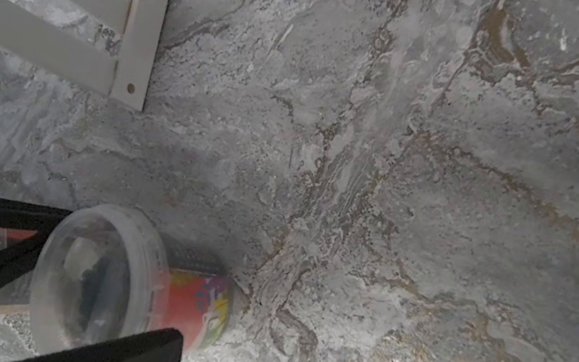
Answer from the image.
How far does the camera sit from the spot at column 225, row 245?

24.7 cm

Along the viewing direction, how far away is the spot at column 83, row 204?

31.2 cm

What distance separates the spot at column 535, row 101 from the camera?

18.4 cm

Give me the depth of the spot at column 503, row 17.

19.8 cm

